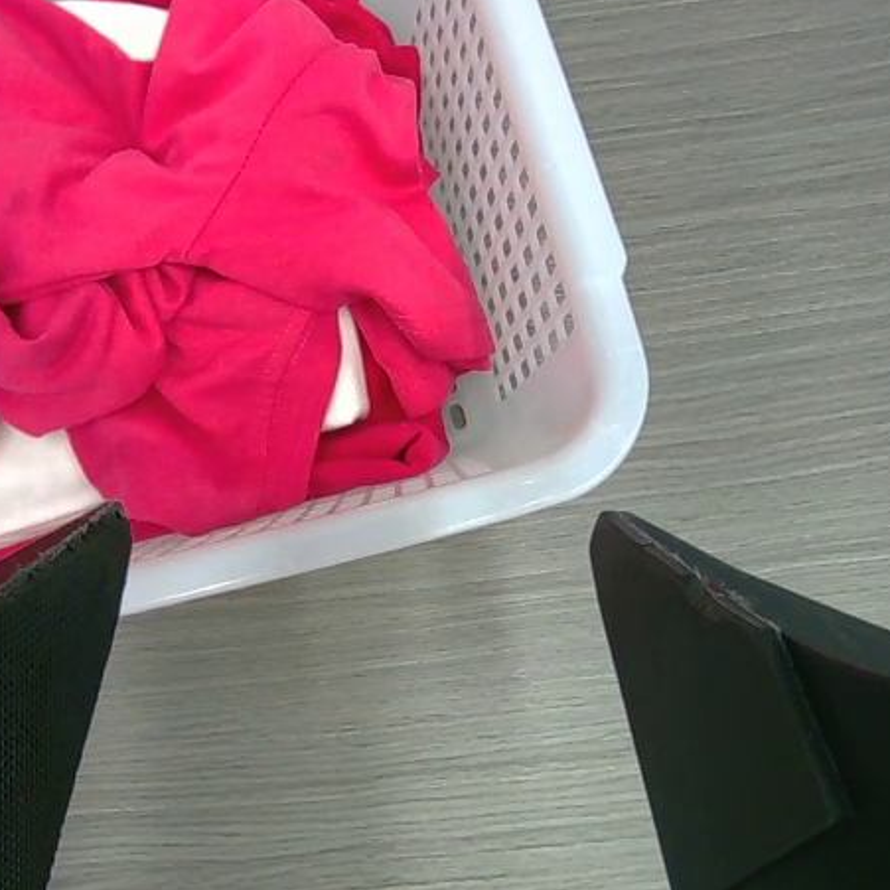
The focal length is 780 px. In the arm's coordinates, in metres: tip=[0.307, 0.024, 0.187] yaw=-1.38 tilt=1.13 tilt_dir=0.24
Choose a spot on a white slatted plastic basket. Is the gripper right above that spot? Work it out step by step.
White slatted plastic basket: pixel (581, 405)
Going straight down, the gripper lands at: (396, 555)
Gap right in the picture: about 0.054 m
Gap up in the picture: about 0.044 m
Picture right, in the arm's axes = (cos(yaw), sin(yaw)) = (cos(-1.38), sin(-1.38)) = (0.190, -0.982)
Picture up, in the arm's axes = (-sin(yaw), cos(yaw)) = (0.982, 0.190)
Move = gap right * picture right + gap up * picture up = 0.054 * (0.190, -0.982) + 0.044 * (0.982, 0.190) = (0.053, -0.045) m
Goal = tip + move = (0.307, 0.024) + (0.053, -0.045) = (0.360, -0.021) m
Length of the move = sqrt(0.053^2 + (-0.045)^2) = 0.070 m
Lined up (within 0.02 m)? 0.070 >= 0.02, so no
